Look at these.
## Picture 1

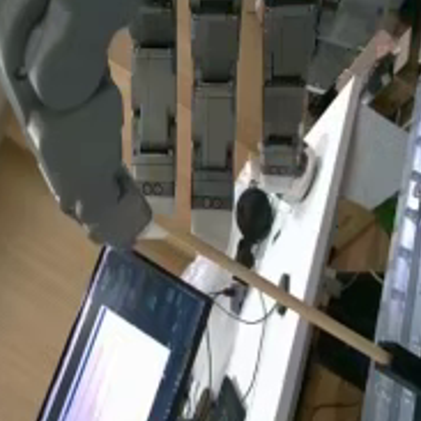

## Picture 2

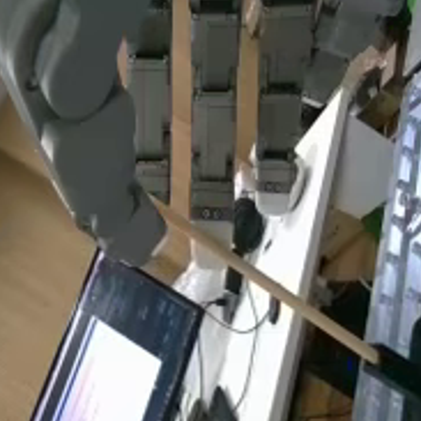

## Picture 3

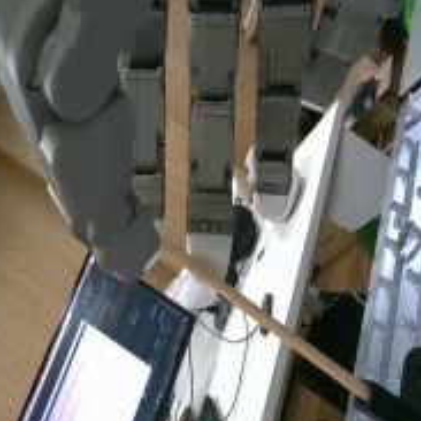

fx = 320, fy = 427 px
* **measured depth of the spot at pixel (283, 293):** 0.6 meters
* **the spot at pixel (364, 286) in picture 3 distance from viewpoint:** 1.5 meters
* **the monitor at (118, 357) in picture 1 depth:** 0.8 meters
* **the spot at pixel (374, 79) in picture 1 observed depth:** 1.8 meters
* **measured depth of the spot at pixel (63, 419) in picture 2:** 0.8 meters
